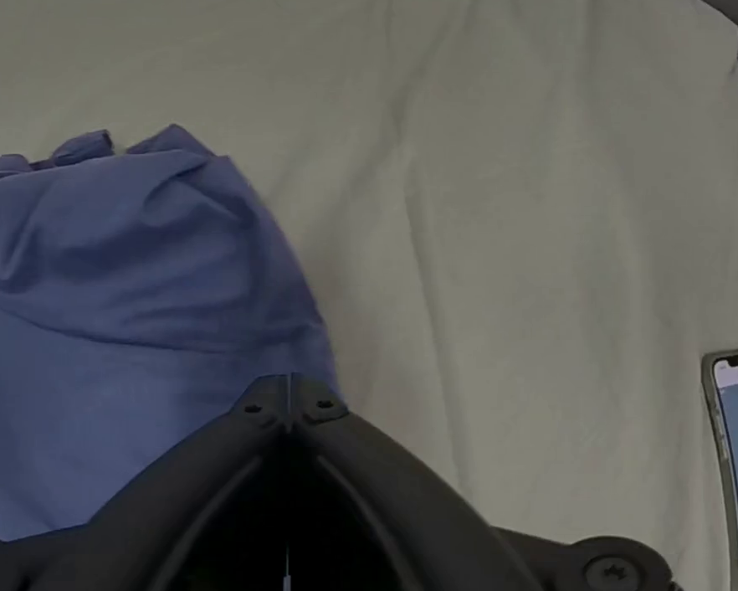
the depth at the point at (406,364)?
a) 22.0 cm
b) 34.4 cm
a
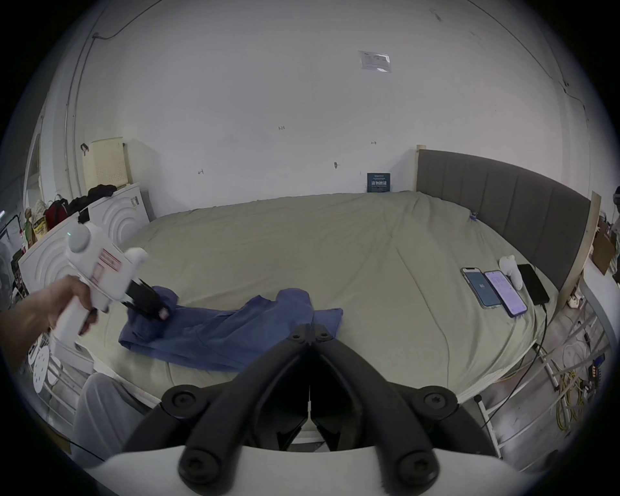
the depth at the point at (353,212)?
a) 78.4 cm
b) 49.6 cm
c) 124.0 cm
a
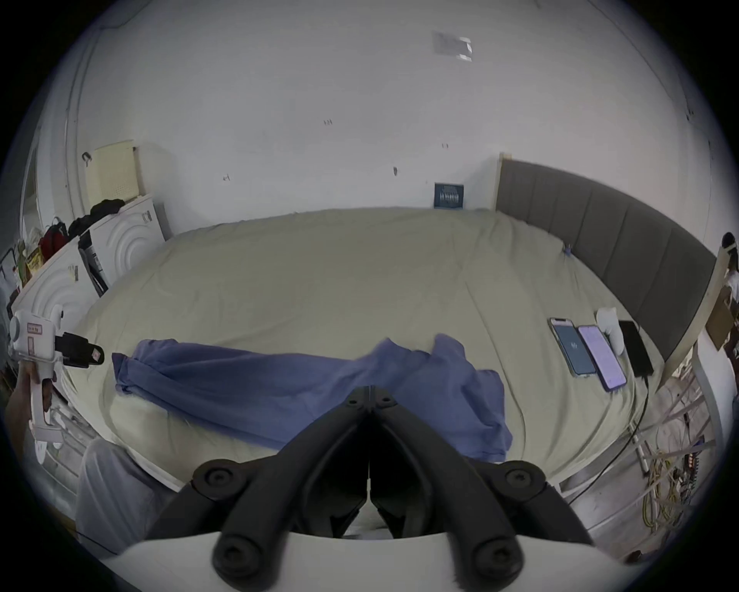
the depth at the point at (388,124)?
a) 191.1 cm
b) 405.3 cm
c) 859.5 cm
d) 90.1 cm
d
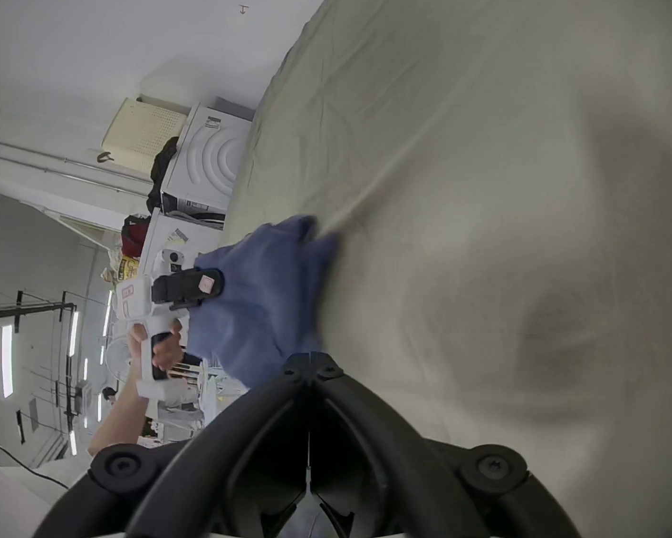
the depth at the point at (189,255)?
a) 181.2 cm
b) 109.2 cm
b
